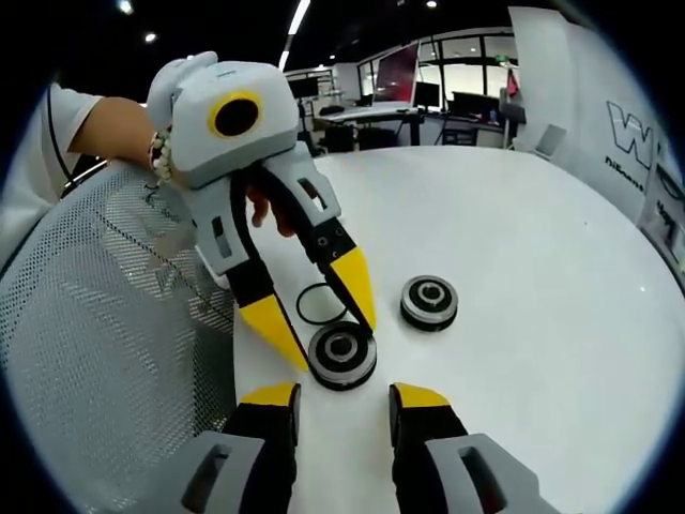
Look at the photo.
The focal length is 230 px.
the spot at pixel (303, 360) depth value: 5 in
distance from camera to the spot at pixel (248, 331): 7 in
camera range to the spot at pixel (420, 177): 14 in
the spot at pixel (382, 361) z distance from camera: 6 in
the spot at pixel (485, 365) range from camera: 5 in
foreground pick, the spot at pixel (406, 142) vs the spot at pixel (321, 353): the spot at pixel (321, 353)
